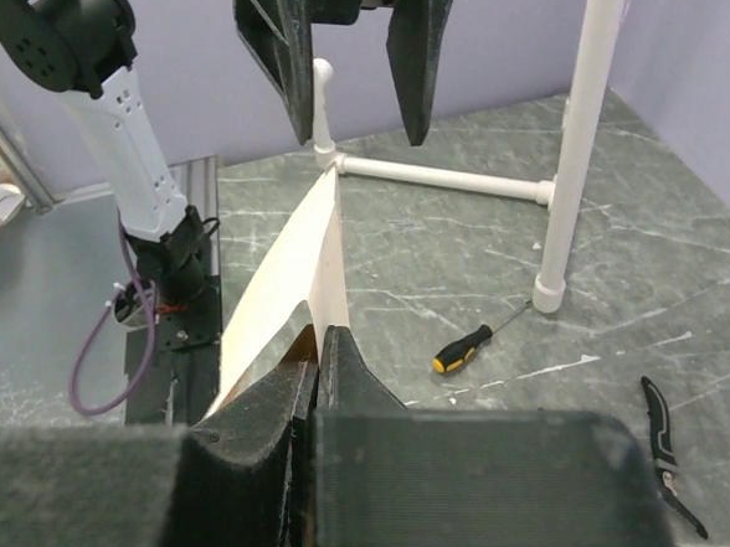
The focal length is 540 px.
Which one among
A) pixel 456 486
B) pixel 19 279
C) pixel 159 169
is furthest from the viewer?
pixel 19 279

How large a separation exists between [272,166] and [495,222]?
0.385 meters

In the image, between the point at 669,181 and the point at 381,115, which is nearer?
the point at 669,181

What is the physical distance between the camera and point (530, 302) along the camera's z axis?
0.680 m

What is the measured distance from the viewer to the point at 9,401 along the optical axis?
25.77 inches

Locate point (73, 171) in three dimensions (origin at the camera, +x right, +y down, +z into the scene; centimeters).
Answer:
(-49.0, -17.1, 88.6)

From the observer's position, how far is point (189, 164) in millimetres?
929

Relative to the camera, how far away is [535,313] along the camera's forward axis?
0.669 metres

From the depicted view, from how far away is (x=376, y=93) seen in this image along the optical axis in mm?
904

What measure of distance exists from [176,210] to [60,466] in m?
0.626

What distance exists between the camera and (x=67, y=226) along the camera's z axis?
855mm

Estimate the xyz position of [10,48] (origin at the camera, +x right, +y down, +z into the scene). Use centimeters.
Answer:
(-29.3, -18.6, 43.1)

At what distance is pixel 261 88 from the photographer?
856mm

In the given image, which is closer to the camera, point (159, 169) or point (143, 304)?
point (159, 169)

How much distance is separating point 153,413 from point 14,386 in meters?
0.202

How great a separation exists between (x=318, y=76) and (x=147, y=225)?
1.074 ft

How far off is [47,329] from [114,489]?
81.3 cm

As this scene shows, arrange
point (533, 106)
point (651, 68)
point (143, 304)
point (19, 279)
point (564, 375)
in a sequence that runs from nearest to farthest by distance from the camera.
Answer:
point (564, 375), point (143, 304), point (19, 279), point (651, 68), point (533, 106)

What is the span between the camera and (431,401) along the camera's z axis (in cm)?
60.8

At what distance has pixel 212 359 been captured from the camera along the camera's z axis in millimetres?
669

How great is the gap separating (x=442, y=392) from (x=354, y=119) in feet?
1.702

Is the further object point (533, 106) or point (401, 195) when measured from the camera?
point (533, 106)

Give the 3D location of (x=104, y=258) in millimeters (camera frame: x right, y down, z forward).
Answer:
(-395, -23, 803)
